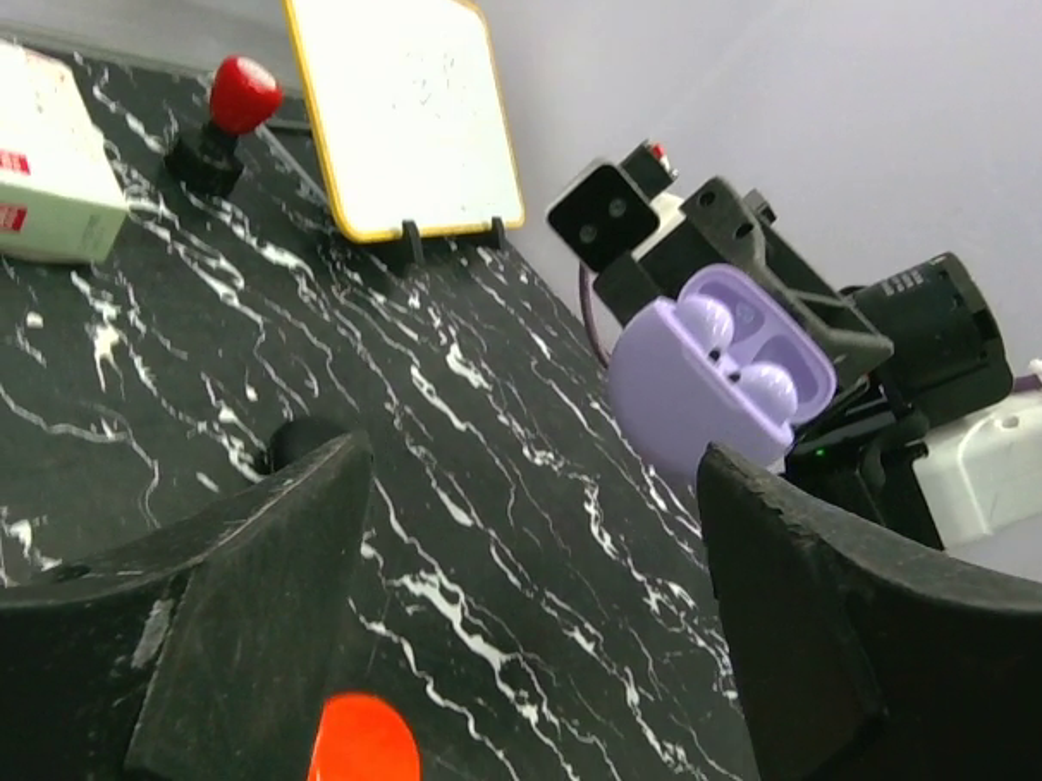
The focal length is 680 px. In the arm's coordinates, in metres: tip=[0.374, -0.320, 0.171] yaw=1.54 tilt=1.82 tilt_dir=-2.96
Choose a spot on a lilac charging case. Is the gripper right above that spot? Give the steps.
Lilac charging case: at (678, 403)
Going straight down, the gripper lands at: (211, 752)
Error right in the image ≈ 0.025 m
Error up in the image ≈ 0.019 m
Image right, in the arm's axes = (cos(yaw), sin(yaw)) = (cos(1.54), sin(1.54)) = (0.031, 1.000)
Image up, in the arm's axes = (-sin(yaw), cos(yaw)) = (-1.000, 0.031)
Move = error right * image right + error up * image up = 0.025 * (0.031, 1.000) + 0.019 * (-1.000, 0.031) = (-0.018, 0.026) m
New position = tip + move = (0.374, -0.320) + (-0.018, 0.026) = (0.356, -0.294) m
Length of the move = sqrt((-0.018)^2 + 0.026^2) = 0.032 m
Lined up (within 0.02 m)? 0.032 >= 0.02, so no
